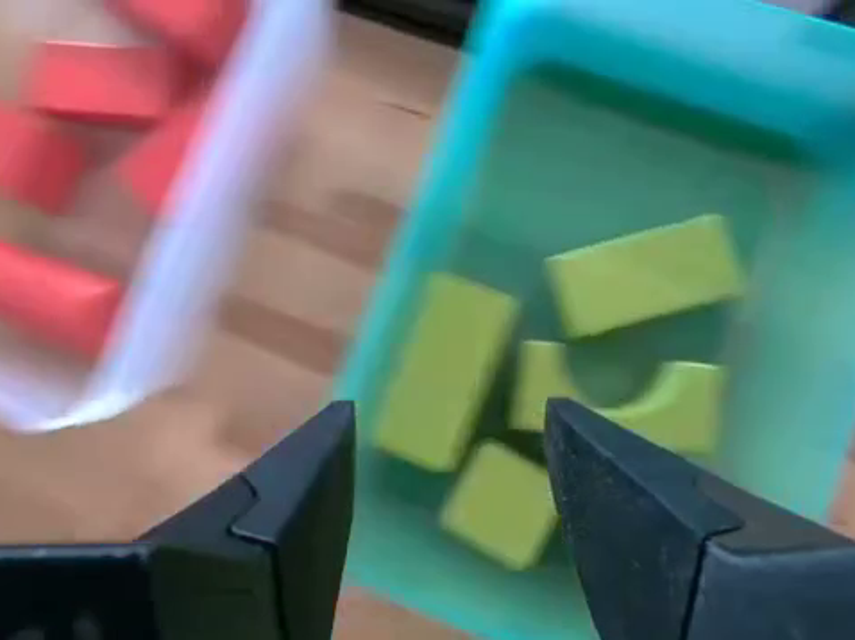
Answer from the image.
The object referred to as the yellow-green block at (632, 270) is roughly 6.0 centimetres long.
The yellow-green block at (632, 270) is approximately 2.9 centimetres in width.
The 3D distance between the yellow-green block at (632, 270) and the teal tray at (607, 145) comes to 6.0 centimetres.
